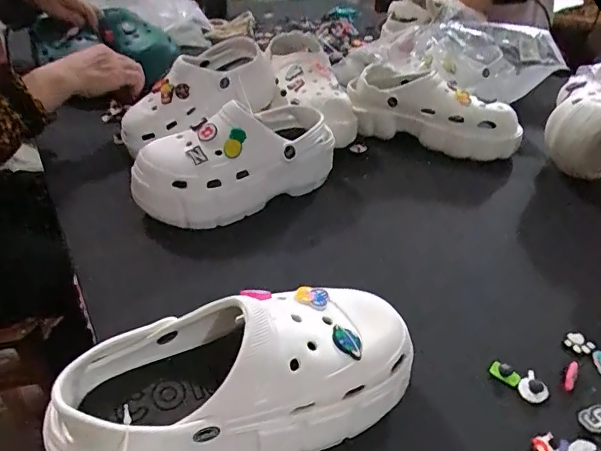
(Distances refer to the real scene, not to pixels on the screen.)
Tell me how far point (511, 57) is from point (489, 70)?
5.0 centimetres

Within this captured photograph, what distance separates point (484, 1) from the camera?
3.172ft

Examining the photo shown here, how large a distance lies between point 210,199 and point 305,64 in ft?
0.915

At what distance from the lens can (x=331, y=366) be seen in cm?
30.9

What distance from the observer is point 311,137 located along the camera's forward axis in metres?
0.568

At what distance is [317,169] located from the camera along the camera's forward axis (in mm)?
589

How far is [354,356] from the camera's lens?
31.3 cm

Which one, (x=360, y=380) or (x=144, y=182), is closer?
(x=360, y=380)

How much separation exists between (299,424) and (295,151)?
0.325m

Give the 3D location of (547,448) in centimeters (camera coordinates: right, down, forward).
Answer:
(17.7, 16.0, 34.0)

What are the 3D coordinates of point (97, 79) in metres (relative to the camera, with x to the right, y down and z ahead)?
(-0.296, -0.214, 0.695)

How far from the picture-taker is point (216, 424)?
275 mm

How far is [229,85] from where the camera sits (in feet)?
2.044

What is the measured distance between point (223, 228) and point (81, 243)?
6.17 inches

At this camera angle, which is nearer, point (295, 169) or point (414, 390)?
point (414, 390)

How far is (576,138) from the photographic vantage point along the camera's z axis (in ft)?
1.895

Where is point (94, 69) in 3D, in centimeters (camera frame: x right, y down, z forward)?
(-28.7, -21.7, 66.1)

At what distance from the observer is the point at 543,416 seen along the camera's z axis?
366mm

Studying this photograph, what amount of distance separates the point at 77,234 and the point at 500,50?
70.2cm

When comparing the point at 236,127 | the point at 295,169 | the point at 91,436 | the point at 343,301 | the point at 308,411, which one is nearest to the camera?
the point at 91,436

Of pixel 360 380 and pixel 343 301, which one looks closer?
pixel 360 380

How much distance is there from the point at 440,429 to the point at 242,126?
0.345 m

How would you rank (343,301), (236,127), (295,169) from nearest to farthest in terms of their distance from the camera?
1. (343,301)
2. (236,127)
3. (295,169)
